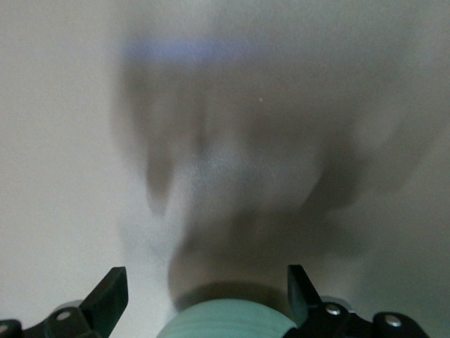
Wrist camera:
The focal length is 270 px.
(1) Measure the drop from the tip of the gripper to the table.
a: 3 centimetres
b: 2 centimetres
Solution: b
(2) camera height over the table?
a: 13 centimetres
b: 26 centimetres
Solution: a
